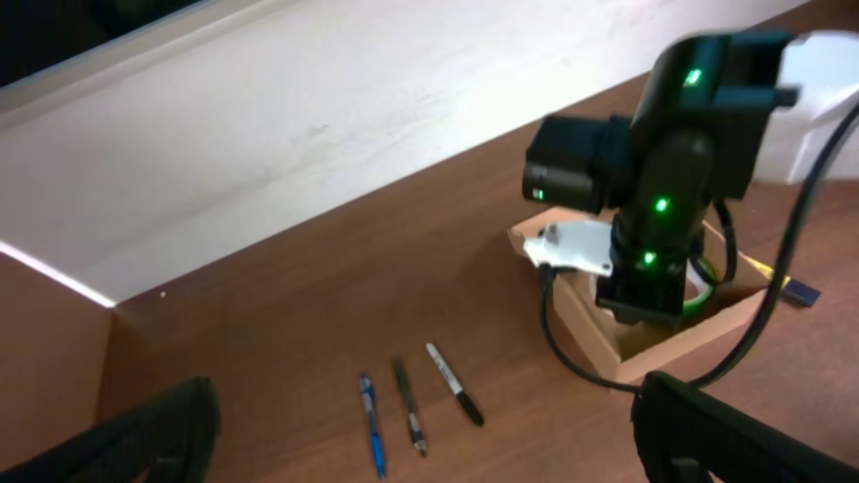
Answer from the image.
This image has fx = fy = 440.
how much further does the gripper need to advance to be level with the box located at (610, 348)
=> 29.8 cm
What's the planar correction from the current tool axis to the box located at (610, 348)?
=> 19.3 cm right; 23.5 cm down
